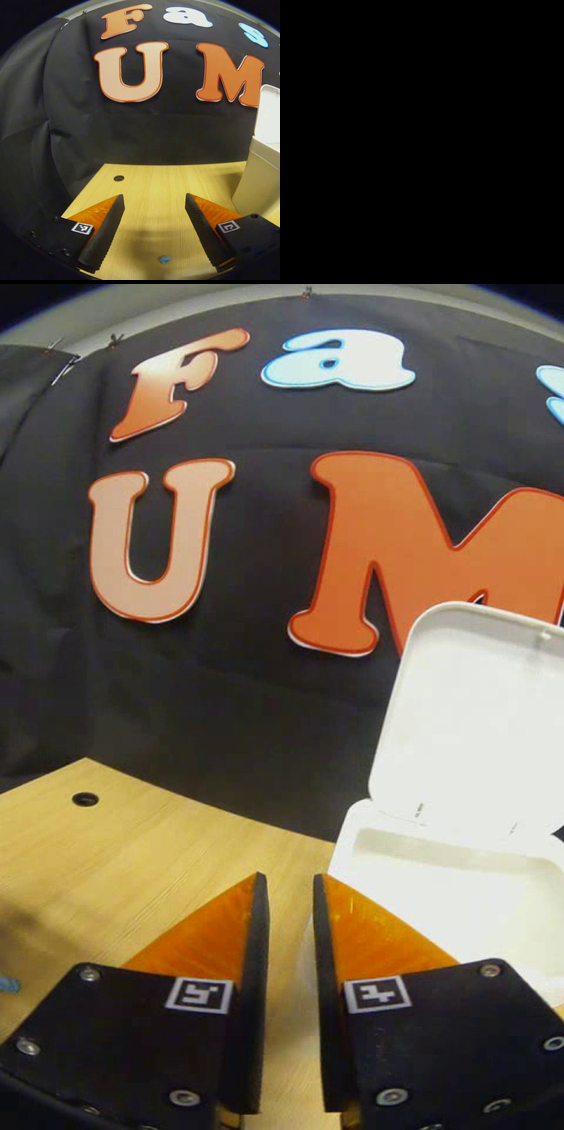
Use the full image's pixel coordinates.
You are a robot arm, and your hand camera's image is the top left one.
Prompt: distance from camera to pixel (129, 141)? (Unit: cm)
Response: 53.9 centimeters

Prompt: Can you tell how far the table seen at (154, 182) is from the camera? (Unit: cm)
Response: 45.5 centimeters

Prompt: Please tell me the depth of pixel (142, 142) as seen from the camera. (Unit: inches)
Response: 21.0 inches

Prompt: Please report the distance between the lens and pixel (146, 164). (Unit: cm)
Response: 58.4 centimeters

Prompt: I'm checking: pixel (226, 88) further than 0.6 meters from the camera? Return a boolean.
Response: false

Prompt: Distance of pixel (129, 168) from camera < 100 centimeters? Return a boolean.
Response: true

